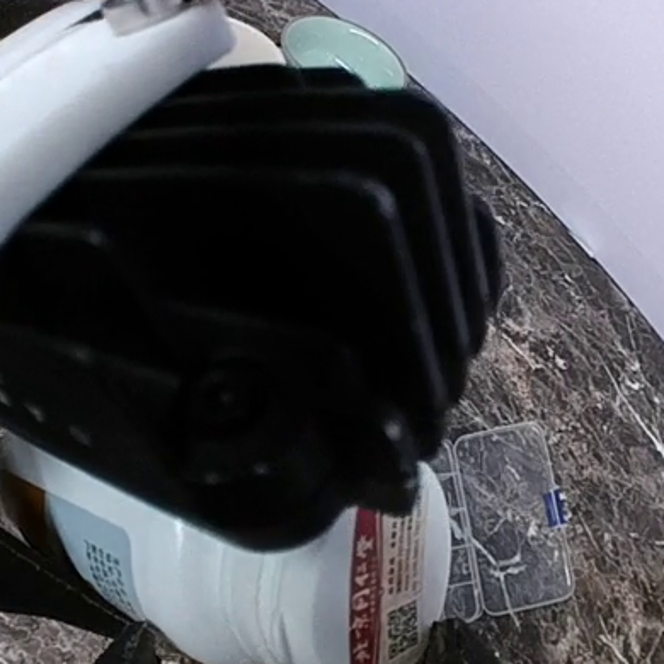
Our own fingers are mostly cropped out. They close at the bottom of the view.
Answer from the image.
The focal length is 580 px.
Input: In the wrist view, how should the gripper be shifted to sit in line with the white pill bottle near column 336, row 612 (cm)? Use a full sentence.
Output: In the plane at right angles to the fingers, the tool must move to align with the white pill bottle by 0.6 centimeters to the right and 2.1 centimeters up.
Input: Tell me the distance between the camera and the white pill bottle. [cm] Use a full sentence.
Output: The white pill bottle lies at roughly 7.7 centimeters from the camera.
